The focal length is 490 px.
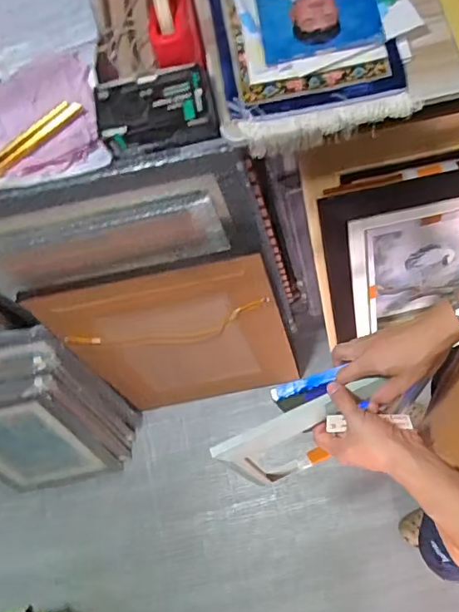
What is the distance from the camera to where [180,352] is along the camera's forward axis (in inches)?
51.52

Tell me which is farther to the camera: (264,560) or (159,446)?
(159,446)

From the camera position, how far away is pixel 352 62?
89.3 centimetres

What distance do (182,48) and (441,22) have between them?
43.8cm

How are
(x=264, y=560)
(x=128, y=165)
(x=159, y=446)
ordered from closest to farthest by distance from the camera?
(x=128, y=165) < (x=264, y=560) < (x=159, y=446)

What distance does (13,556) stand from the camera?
1.472 meters

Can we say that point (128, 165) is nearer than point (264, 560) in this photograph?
Yes

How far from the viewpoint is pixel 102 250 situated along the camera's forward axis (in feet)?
3.593

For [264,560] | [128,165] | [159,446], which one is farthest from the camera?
[159,446]

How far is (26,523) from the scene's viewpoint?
1.487m

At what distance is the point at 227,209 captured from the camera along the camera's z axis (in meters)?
1.040

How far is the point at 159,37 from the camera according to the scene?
0.917m

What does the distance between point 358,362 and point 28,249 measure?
0.753 meters

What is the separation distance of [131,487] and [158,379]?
0.356m

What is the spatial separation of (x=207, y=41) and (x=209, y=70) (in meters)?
0.067

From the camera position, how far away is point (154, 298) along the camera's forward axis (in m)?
1.135

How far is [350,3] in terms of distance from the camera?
3.065 ft

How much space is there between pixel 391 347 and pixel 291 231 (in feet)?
2.345

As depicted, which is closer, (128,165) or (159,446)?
(128,165)

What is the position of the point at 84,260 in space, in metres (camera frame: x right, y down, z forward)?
(-0.267, -0.064, 1.105)

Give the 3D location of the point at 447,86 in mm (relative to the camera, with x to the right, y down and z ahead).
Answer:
(373, -346, 850)

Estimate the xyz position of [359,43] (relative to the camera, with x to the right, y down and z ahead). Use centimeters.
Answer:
(23.2, -41.2, 89.4)

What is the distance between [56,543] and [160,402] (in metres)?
0.502
